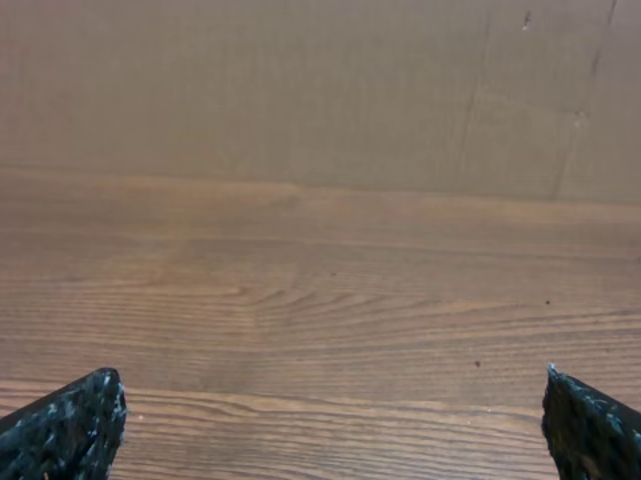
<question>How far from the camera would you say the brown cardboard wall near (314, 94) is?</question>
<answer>568 mm</answer>
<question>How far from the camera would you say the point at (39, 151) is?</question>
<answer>637 mm</answer>
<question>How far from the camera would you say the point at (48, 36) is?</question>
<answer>559 mm</answer>
